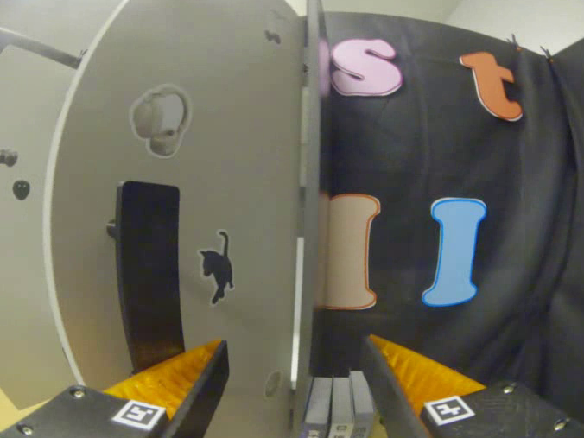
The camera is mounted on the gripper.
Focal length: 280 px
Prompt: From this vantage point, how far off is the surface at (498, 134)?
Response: 57 cm

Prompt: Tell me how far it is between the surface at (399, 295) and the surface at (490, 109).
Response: 64 cm

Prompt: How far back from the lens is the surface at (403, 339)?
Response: 63 cm

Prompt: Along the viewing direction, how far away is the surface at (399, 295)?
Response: 63 cm

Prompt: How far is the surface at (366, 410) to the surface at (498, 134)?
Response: 80 cm

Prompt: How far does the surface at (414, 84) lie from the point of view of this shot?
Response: 61 cm

